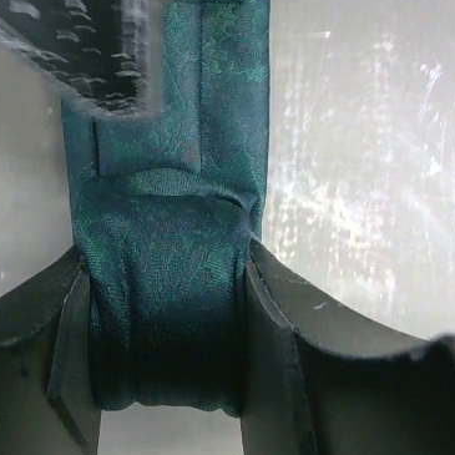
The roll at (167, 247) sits three centimetres from the gripper's fingertips.
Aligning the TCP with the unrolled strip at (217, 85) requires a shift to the right.
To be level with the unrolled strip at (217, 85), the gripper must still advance three centimetres.
